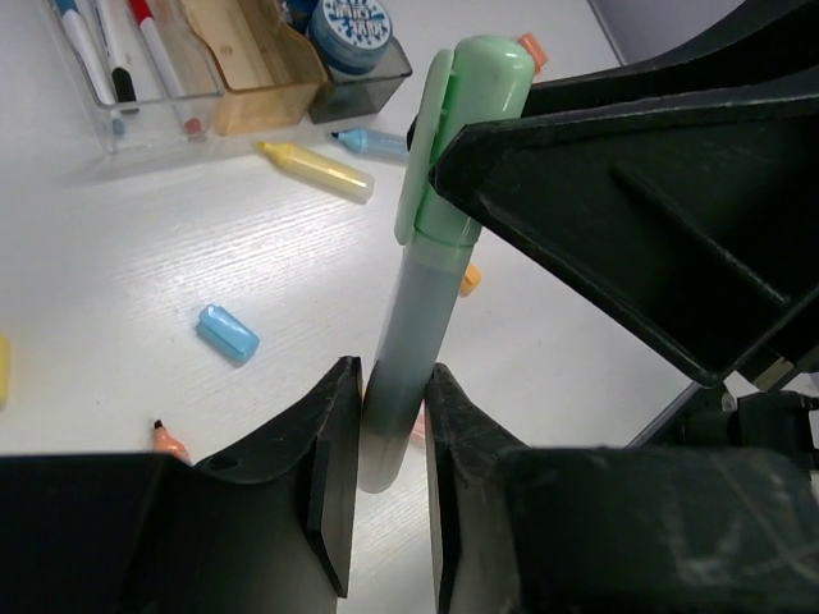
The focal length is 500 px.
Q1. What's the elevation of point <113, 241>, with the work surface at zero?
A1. Its height is 0 mm.

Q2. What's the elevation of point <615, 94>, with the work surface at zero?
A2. Its height is 310 mm.

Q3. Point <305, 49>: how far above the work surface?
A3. It's 57 mm up.

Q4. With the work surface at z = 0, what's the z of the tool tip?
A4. I'd estimate 246 mm.

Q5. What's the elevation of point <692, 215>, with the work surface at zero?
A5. It's 323 mm up.

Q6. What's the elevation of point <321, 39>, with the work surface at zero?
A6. Its height is 62 mm.

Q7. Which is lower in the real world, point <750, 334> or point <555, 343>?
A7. Point <555, 343> is lower.

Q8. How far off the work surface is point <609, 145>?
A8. Its height is 323 mm.

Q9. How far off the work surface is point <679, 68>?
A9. Its height is 319 mm.

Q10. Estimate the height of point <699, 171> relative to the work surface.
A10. It's 329 mm up.

